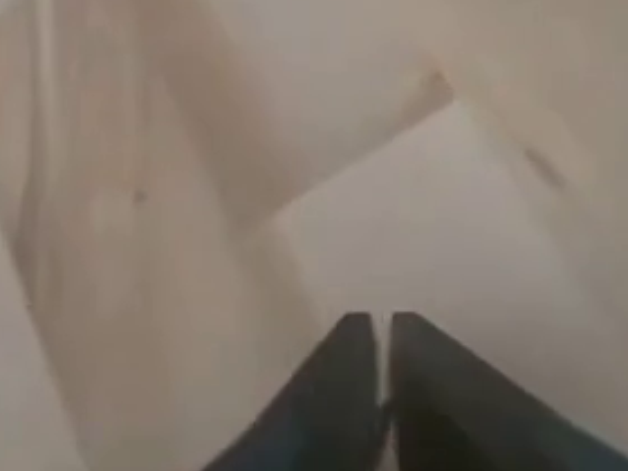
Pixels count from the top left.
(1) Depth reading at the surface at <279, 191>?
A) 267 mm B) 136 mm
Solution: B
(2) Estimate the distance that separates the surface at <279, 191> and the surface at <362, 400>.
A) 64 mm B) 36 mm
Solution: A
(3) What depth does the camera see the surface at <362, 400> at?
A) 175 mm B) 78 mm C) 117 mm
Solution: B
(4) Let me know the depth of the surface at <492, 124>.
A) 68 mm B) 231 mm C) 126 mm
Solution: C
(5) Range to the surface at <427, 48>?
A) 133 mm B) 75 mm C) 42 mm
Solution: A
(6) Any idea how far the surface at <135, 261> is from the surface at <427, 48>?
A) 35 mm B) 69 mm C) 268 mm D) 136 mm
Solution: B
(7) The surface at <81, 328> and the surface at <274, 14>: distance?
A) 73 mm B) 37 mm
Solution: A
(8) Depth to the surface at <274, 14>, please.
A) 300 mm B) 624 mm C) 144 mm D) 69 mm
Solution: C
